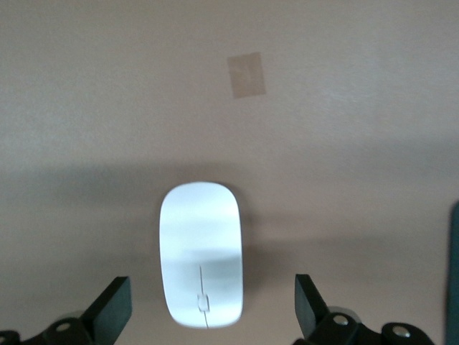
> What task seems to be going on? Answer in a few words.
Possibly reaching for a computer mouse
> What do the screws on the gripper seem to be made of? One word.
Metal
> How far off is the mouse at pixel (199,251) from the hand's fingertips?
3.8 centimeters.
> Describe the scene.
A white computer mouse lies on a plain beige surface, with a small tan rectangular patch above it in the view. Two black gripper fingers reach in from the bottom edge, and part of a dark object shows at the right edge. Soft shadows fall across the surface.
